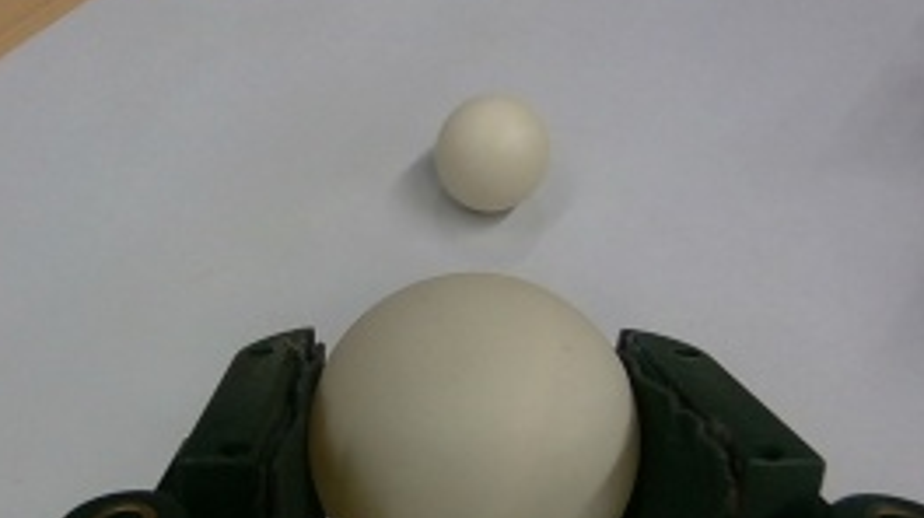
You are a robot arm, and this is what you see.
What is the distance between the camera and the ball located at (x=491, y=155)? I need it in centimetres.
25.3 cm
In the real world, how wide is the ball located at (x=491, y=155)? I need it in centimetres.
3.8 cm
